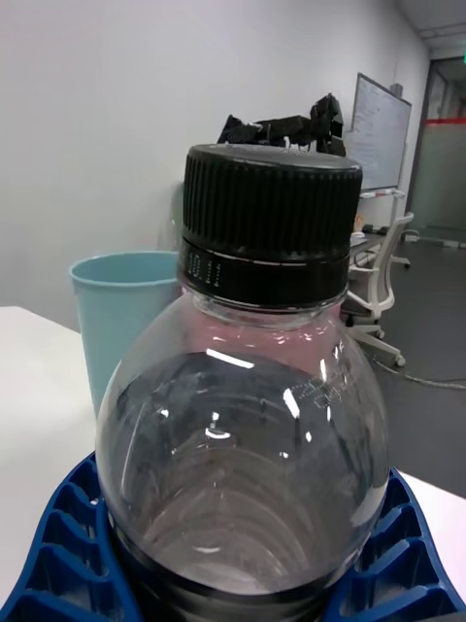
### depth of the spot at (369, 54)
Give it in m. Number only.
3.60

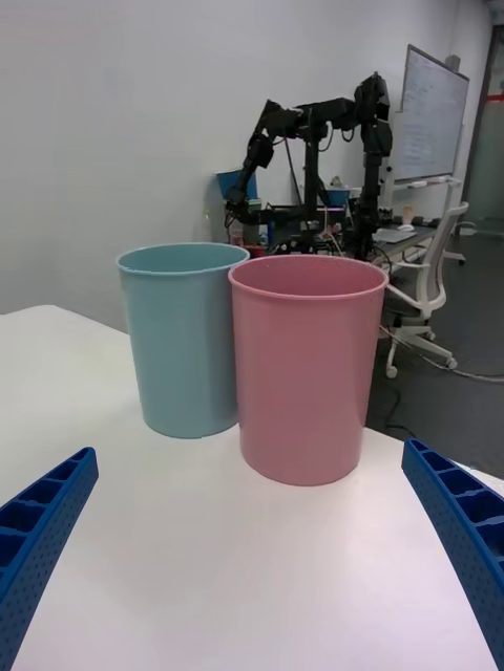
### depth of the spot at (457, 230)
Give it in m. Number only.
6.15

